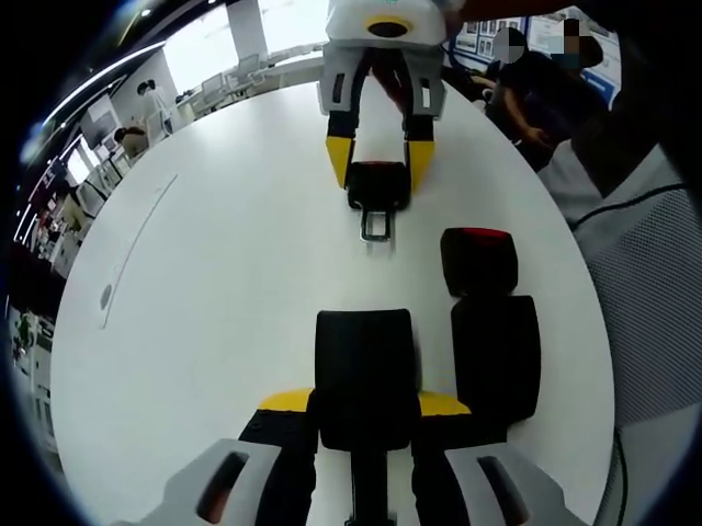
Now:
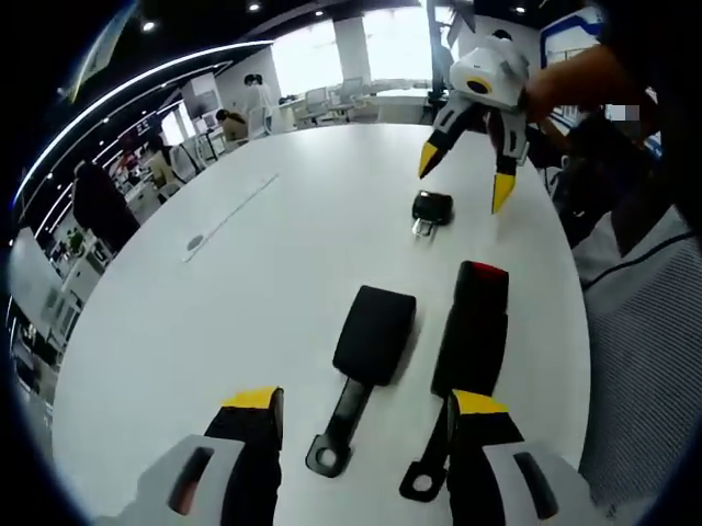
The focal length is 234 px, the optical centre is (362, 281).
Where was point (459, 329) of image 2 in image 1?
[483, 338]
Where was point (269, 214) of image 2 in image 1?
[171, 230]
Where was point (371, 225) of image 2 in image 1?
[300, 206]
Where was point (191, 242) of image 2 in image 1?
[102, 297]
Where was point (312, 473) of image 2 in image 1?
out of view
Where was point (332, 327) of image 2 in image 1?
[297, 376]
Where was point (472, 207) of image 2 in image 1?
hidden
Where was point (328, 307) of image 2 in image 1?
[279, 347]
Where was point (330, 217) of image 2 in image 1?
[244, 210]
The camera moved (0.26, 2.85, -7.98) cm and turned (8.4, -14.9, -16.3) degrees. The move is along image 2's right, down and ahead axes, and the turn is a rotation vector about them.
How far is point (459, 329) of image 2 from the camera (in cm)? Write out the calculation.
Same point in image 1: (483, 338)
Lens distortion: too large to triangulate
Depth: about 16.4 cm
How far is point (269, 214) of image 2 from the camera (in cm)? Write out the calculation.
Same point in image 1: (171, 230)
Lens distortion: too large to triangulate
Depth: about 35.7 cm
